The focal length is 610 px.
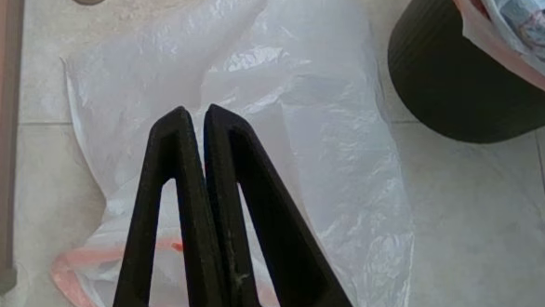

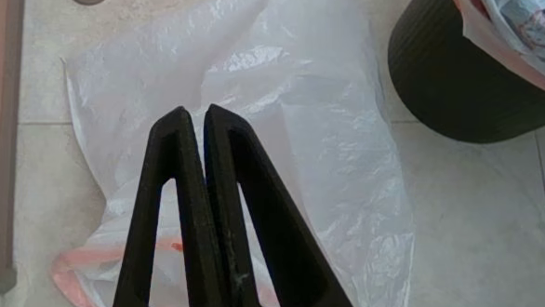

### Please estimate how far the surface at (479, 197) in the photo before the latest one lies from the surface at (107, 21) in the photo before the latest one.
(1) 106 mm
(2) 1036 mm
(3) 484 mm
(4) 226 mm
3

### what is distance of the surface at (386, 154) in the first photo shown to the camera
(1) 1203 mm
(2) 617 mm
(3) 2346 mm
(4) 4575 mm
2

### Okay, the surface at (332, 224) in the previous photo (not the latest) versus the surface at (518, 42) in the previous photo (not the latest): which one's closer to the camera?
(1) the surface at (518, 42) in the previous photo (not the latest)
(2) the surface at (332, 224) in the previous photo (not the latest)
1

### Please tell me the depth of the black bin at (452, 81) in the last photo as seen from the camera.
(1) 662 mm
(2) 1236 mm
1

